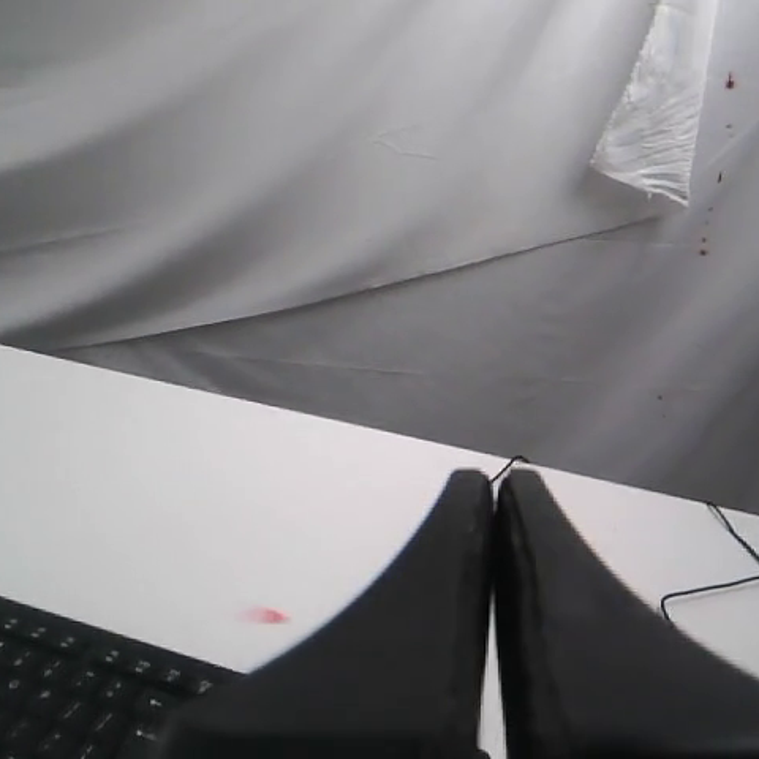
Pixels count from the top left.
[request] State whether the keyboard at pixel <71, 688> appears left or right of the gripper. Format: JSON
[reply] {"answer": "left"}
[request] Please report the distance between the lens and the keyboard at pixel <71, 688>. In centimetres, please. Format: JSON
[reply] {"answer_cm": 40.6}
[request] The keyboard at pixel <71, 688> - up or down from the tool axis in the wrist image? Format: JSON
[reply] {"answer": "down"}
